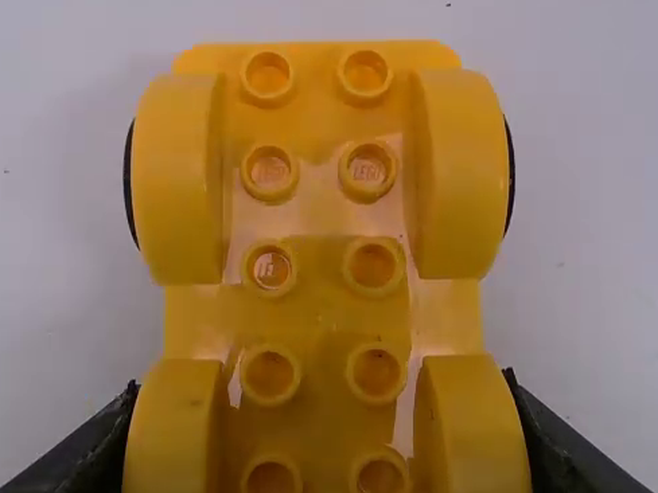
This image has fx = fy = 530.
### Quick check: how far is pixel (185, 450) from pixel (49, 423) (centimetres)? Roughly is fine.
Approx. 5 centimetres

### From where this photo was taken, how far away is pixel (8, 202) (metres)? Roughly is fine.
Approx. 0.10 metres

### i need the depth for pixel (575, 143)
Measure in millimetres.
Approx. 107 millimetres

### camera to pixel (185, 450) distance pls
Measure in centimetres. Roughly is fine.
Approx. 7 centimetres

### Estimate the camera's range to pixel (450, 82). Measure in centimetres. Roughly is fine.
Approx. 8 centimetres

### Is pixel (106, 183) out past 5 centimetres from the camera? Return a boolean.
True

